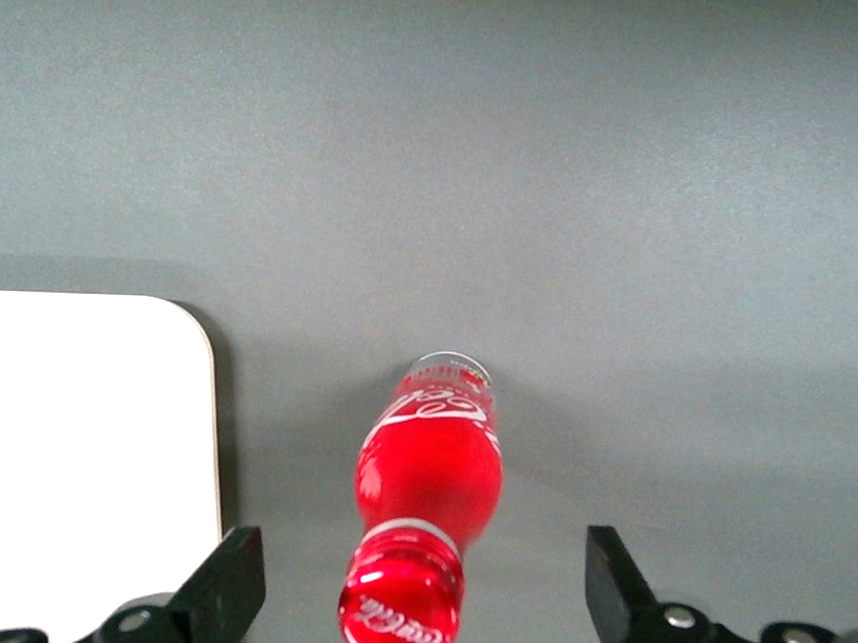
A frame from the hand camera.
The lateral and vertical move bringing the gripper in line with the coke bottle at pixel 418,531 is 0 centimetres right and 1 centimetre up.
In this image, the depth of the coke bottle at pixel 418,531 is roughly 14 centimetres.
